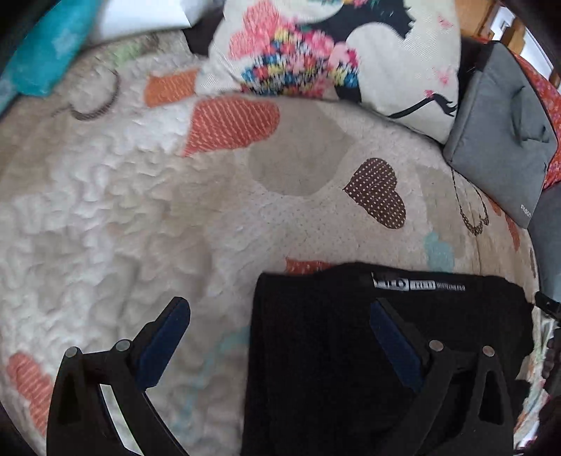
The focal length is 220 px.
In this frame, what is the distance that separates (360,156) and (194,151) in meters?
0.161

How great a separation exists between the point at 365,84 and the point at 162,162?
0.226 metres

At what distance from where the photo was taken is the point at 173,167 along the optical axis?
151 millimetres

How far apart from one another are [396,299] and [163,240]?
0.579 ft

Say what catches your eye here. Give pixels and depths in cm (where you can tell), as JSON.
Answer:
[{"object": "quilt", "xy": [140, 228], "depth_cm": 12.7}, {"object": "pants", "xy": [327, 350], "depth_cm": 12.0}, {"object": "pillow", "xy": [386, 63]}]

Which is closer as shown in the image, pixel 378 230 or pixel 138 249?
pixel 138 249

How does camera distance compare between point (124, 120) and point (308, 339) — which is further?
point (124, 120)

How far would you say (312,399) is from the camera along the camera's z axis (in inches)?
4.05

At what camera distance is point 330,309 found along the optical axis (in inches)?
5.24

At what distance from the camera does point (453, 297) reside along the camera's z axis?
0.154 metres

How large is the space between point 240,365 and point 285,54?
274mm

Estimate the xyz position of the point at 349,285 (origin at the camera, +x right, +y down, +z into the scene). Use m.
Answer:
(0.049, 0.035, 0.144)

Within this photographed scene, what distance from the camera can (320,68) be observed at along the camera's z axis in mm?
176

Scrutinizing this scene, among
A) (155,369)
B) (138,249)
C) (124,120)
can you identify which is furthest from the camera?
(124,120)

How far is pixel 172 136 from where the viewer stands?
0.523 ft

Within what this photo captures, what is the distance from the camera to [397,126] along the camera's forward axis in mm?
245

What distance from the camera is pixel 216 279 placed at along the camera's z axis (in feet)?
0.431

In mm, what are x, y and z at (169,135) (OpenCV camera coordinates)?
(-98, -88, 158)
